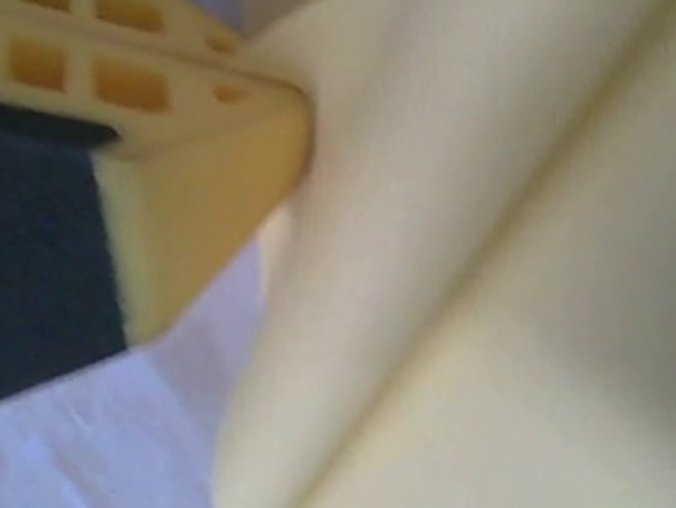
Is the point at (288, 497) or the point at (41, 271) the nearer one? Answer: the point at (41, 271)
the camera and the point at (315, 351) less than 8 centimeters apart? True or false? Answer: false
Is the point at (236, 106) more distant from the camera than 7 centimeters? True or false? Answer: true
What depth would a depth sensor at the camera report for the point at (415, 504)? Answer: 14.0 centimeters
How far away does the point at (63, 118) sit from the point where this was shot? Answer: 10.8 centimeters
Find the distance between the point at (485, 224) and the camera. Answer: 12.1 centimeters
